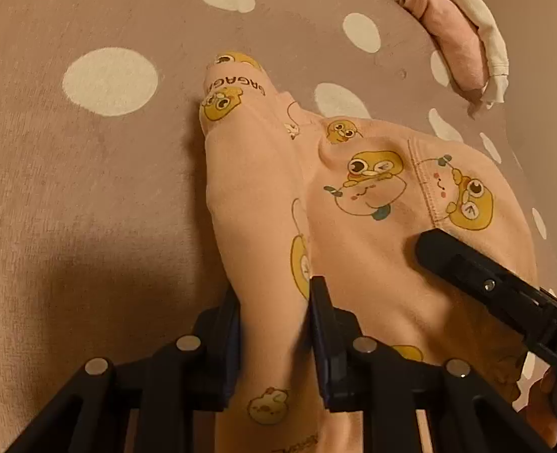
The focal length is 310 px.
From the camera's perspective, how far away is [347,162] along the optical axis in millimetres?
159

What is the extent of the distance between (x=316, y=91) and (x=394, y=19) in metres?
0.28

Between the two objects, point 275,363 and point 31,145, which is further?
point 31,145

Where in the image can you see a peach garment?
(362, 231)

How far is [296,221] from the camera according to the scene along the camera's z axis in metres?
0.11

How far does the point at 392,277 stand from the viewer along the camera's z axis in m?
0.13

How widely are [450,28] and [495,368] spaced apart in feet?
1.69

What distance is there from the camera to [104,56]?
167 mm

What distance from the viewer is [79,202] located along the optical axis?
0.13 metres

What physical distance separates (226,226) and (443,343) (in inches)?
4.39

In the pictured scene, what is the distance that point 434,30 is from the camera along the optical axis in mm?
400

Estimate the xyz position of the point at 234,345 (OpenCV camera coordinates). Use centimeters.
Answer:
(-1.3, 3.5, 8.6)

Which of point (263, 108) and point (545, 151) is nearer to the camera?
point (263, 108)

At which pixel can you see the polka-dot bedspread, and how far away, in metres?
[30, 161], 0.119 metres

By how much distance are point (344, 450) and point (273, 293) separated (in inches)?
2.99

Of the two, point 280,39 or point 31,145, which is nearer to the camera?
point 31,145

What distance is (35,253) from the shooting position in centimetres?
10.6

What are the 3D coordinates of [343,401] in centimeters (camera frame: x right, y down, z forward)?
(1.6, 4.4, 6.7)

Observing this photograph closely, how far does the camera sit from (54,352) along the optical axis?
0.10 m
